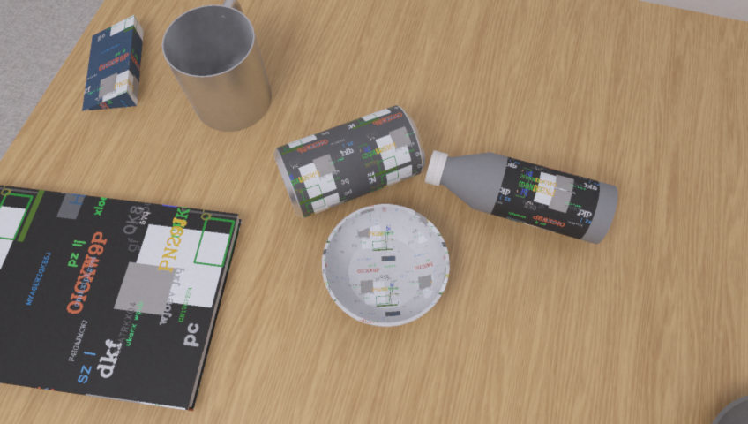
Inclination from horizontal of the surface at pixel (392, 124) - 1 degree
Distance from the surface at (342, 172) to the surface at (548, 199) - 17cm
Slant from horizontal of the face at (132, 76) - 89 degrees
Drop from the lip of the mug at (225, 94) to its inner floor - 8cm
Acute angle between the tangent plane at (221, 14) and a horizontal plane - 90 degrees
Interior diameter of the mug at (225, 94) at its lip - 8cm
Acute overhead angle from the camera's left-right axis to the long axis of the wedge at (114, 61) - 84 degrees
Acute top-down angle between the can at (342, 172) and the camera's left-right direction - 23 degrees
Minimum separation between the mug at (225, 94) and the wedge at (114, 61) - 6cm
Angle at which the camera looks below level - 66 degrees
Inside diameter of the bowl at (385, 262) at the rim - 10cm
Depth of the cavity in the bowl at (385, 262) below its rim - 3cm
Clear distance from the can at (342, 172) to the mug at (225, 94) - 6cm
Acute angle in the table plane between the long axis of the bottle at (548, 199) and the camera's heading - 71 degrees
